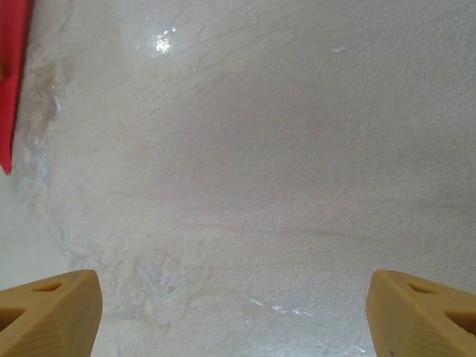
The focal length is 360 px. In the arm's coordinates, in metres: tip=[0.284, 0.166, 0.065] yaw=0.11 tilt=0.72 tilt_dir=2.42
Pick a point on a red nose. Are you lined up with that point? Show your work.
Red nose: at (7, 119)
Going straight down, the gripper lands at: (306, 250)
Error right in the picture ~ -0.212 m
Error up in the picture ~ 0.067 m
Picture right, in the arm's axes = (cos(yaw), sin(yaw)) = (cos(0.11), sin(0.11)) = (0.994, 0.110)
Picture up, in the arm's axes = (-sin(yaw), cos(yaw)) = (-0.110, 0.994)
Move = error right * picture right + error up * picture up = -0.212 * (0.994, 0.110) + 0.067 * (-0.110, 0.994) = (-0.218, 0.043) m
Goal = tip + move = (0.284, 0.166) + (-0.218, 0.043) = (0.066, 0.209) m
Distance to move = sqrt((-0.218)**2 + 0.043**2) = 0.222 m
Lined up (within 0.02 m)? 0.222 >= 0.02, so no
